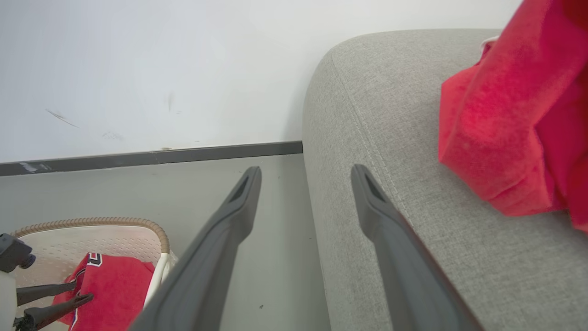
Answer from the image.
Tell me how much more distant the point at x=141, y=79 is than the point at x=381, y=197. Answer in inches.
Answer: 13.7 inches.
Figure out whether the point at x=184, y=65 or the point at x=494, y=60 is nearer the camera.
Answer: The point at x=494, y=60.
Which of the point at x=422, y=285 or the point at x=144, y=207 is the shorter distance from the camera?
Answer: The point at x=422, y=285.
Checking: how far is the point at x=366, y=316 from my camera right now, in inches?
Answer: 6.3 inches.
